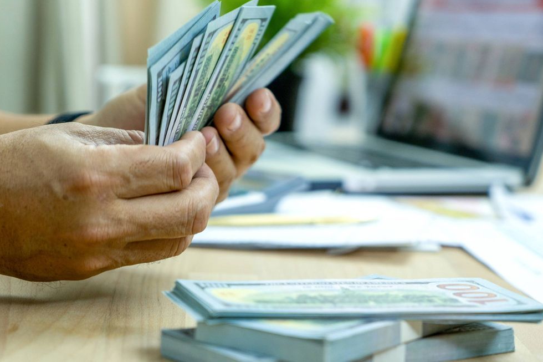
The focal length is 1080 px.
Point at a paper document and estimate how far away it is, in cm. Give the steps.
Location: (333, 234)
Opposite edges: (193, 240), (441, 219)
Size in the image = sqrt((441 - 193)**2 + (240 - 219)**2) = 249 px
Actual size ~ 15.5 cm
Distance from the camera = focal length * actual size / size in the image = 1080 * 15.5 / 249 = 67.2 cm
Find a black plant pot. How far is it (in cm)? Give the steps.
Location: (287, 96)
Opposite edges: (286, 131), (288, 69)
Size in the image = sqrt((288 - 286)**2 + (131 - 69)**2) = 62 px
Actual size ~ 6.5 cm
Distance from the camera = focal length * actual size / size in the image = 1080 * 6.5 / 62 = 113.2 cm
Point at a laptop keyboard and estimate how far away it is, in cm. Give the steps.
Location: (368, 157)
Opposite edges: (298, 146), (437, 167)
Size in the image = sqrt((437 - 298)**2 + (167 - 146)**2) = 141 px
Actual size ~ 12.3 cm
Distance from the camera = focal length * actual size / size in the image = 1080 * 12.3 / 141 = 94.2 cm
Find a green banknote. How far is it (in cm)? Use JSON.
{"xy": [351, 298], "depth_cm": 46.3}
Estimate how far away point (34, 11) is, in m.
1.292
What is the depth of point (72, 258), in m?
0.494
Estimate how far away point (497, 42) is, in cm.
94.1
